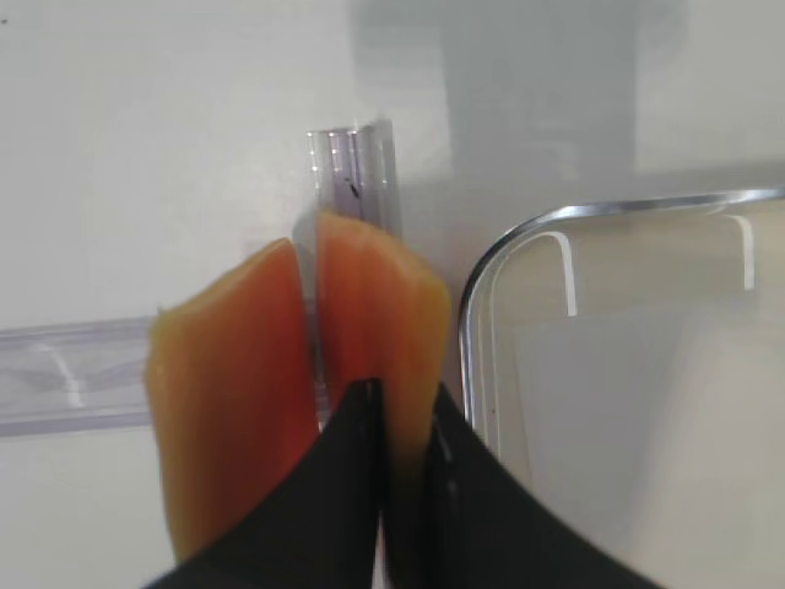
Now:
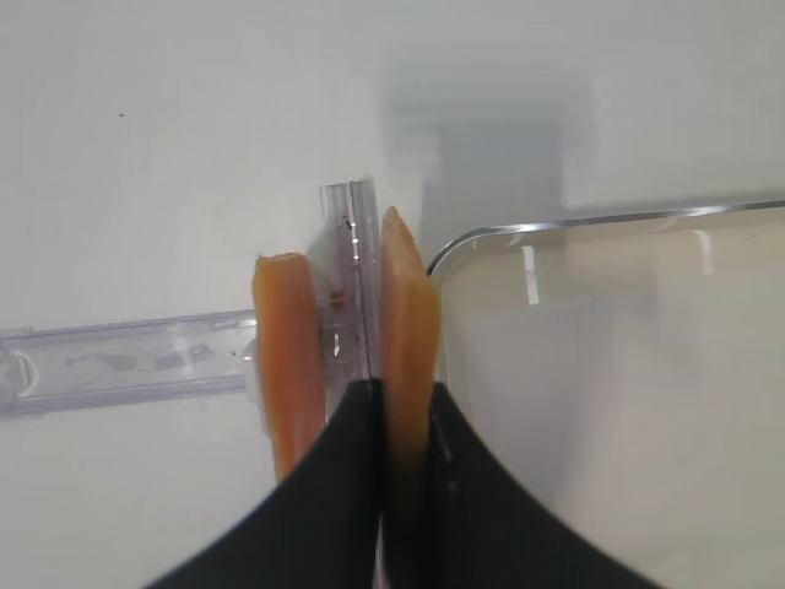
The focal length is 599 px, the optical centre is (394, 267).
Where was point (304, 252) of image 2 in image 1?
[290, 232]
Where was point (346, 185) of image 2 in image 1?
[349, 133]
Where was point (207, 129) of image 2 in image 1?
[140, 43]
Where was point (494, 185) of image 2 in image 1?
[573, 133]
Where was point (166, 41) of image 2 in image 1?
out of view
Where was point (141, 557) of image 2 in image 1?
out of view
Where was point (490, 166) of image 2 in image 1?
[568, 103]
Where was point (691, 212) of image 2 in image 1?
out of view
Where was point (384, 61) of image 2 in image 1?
out of view
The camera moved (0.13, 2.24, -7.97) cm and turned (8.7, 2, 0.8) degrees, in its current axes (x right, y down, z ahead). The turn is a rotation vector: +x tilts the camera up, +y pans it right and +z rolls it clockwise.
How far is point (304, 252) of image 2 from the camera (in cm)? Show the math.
In image 1: (290, 232)
Lens distortion: small
Without the rotation = (290, 232) rotated by (-8.7, -2, -0.8) degrees = (268, 325)
Disparity in y = 325 - 252 = 73 px
Pixels from centre = 325 - 267 = 58 px
Depth = (focal length * move down - pixels from centre * move ahead) / disparity = (599 * 2.24 - 58 * (-7.97)) / 73 = (1341.76 - (-462.26)) / 73 = 1804.02 / 73 = 24.7 cm
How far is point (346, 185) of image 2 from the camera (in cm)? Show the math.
In image 1: (349, 133)
Lens distortion: small
Without the rotation = (349, 133) rotated by (-8.7, -2, -0.8) degrees = (328, 227)
Disparity in y = 227 - 185 = 42 px
Pixels from centre = 227 - 267 = -40 px
Depth = (focal length * move down - pixels from centre * move ahead) / disparity = (599 * 2.24 - (-40) * (-7.97)) / 42 = (1341.76 - 318.8) / 42 = 1022.96 / 42 = 24.4 cm
